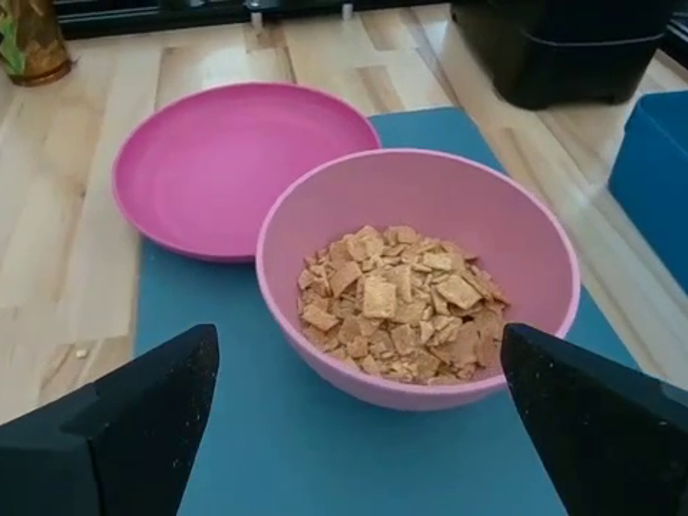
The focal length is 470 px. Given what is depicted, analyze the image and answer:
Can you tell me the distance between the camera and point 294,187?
0.839ft

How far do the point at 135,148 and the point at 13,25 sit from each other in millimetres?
215

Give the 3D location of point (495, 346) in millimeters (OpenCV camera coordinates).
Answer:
(80, 47, 251)

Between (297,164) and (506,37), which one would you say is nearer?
(297,164)

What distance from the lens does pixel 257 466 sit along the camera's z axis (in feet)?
0.747

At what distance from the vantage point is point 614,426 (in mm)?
75

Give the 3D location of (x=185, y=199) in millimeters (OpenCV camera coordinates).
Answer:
(-119, -43, 341)

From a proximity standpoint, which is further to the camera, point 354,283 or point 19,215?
point 19,215

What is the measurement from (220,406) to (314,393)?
2.03 inches

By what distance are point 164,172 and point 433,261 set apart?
0.220 m

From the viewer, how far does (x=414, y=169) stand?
0.286 meters

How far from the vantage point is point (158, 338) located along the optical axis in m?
0.271

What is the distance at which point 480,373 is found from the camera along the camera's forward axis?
0.245 m

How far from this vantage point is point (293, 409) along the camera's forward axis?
0.247 metres

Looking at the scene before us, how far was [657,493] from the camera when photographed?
67 millimetres

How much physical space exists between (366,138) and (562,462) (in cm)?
30.6

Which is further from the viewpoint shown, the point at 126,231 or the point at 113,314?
the point at 126,231

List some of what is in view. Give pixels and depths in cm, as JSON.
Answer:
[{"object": "pink bowl", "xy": [419, 270], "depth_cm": 25.7}]
